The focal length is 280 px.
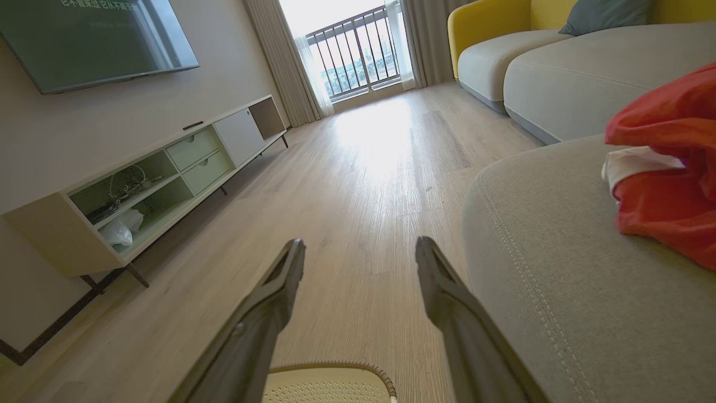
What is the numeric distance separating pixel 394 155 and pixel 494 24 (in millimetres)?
1591

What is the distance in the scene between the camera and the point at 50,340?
3.651 feet

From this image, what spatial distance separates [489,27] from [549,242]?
2599 mm

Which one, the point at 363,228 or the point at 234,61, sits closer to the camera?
the point at 363,228

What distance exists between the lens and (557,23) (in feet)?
5.61

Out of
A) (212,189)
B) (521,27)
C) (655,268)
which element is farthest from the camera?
(521,27)

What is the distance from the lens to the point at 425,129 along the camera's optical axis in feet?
6.06

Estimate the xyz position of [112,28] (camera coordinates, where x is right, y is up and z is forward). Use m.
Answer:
(-1.401, 0.989, 1.520)

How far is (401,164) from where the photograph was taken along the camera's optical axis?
1.47 m

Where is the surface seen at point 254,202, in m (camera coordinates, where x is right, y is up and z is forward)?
(-0.628, -0.014, 1.711)

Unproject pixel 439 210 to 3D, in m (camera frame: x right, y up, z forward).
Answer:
(0.301, -0.035, 1.003)

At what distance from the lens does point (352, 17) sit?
3178 mm

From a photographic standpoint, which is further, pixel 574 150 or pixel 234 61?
pixel 234 61

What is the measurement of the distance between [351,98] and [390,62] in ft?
2.07

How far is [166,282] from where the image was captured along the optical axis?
1206mm

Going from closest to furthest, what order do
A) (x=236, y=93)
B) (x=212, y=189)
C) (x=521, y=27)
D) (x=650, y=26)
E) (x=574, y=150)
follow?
(x=574, y=150)
(x=650, y=26)
(x=212, y=189)
(x=521, y=27)
(x=236, y=93)

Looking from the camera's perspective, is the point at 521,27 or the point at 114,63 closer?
the point at 114,63

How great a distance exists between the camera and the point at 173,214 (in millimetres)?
1427

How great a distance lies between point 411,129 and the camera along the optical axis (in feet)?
6.40

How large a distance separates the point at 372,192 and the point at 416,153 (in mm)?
427

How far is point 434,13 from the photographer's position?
9.772 feet

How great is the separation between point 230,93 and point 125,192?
1.55 metres

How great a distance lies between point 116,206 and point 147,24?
4.331ft
